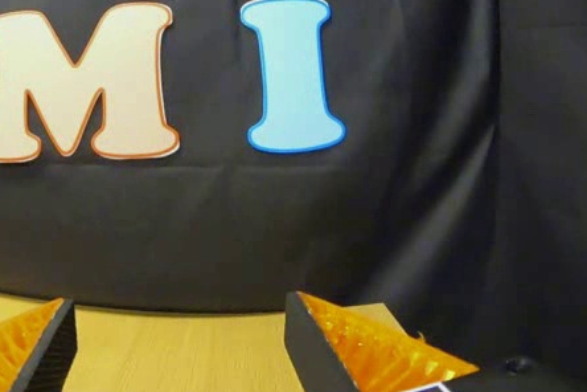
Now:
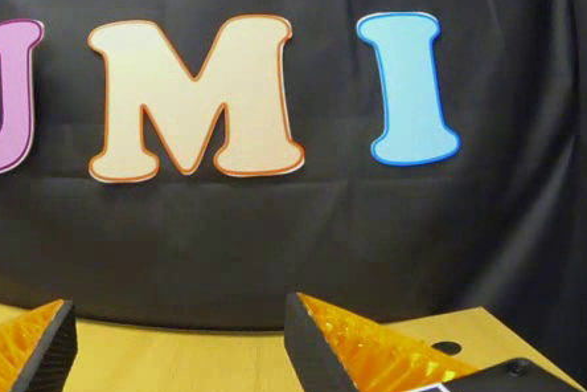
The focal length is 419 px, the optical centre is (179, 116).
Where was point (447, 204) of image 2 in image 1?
[334, 193]
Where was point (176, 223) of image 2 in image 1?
[60, 201]
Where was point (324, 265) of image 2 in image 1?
[204, 248]
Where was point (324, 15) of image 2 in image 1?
[208, 1]
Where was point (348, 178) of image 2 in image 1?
[225, 163]
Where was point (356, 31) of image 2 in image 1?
[239, 16]
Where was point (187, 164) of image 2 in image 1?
[66, 146]
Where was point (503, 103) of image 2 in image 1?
[400, 90]
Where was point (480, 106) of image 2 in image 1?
[373, 93]
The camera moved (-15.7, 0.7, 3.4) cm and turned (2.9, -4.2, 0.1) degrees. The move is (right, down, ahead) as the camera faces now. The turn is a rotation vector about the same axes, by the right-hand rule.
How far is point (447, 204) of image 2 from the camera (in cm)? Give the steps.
Match in image 1: (334, 193)
Lens distortion: too large to triangulate
Depth by eye ≈ 62.5 cm
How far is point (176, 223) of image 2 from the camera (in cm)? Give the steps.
Match in image 1: (60, 201)
Lens distortion: too large to triangulate
Depth by eye ≈ 68.5 cm
